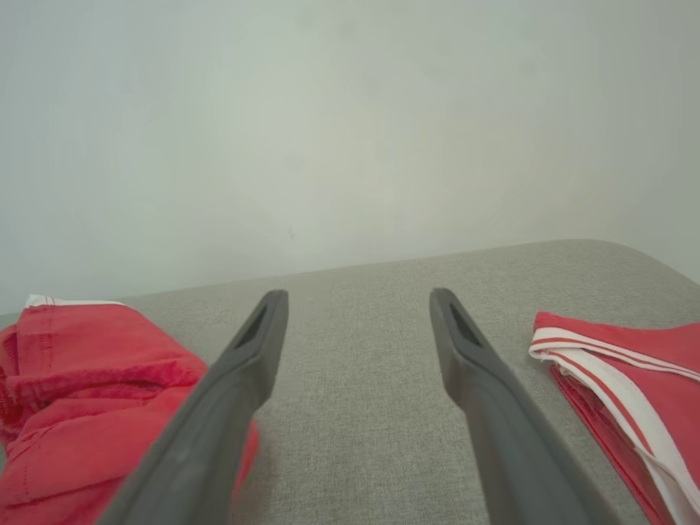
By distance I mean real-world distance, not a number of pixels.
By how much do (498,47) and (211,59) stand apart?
0.38 m

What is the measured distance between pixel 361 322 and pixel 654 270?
1.019 feet

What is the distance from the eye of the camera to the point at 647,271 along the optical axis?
34.9 centimetres

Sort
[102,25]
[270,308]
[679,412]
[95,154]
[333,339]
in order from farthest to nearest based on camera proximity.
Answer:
[95,154], [102,25], [333,339], [679,412], [270,308]

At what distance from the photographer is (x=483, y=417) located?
0.07 meters

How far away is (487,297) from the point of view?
329 mm

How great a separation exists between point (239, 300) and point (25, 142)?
1.395ft

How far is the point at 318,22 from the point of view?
0.45 metres

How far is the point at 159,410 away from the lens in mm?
201

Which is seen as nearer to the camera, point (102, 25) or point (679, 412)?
point (679, 412)

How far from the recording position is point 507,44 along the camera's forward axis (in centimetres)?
45.3

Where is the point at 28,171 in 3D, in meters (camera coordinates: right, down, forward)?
(-0.474, -0.134, 0.535)

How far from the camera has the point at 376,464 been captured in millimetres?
200

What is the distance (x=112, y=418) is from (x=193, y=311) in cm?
19.3

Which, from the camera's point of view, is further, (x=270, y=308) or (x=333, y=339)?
(x=333, y=339)

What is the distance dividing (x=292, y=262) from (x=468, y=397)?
20.91 inches

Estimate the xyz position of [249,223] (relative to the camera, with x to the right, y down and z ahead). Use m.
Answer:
(-0.155, -0.060, 0.567)

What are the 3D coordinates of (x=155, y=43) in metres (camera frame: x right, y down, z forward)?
(-0.250, -0.282, 0.463)

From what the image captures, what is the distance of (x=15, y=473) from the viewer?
169mm

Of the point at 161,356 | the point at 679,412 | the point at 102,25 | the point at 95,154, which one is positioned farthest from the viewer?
the point at 95,154

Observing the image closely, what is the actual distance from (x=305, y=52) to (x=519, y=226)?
1.327ft

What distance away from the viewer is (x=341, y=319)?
0.33m

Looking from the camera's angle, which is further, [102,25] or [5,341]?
[102,25]
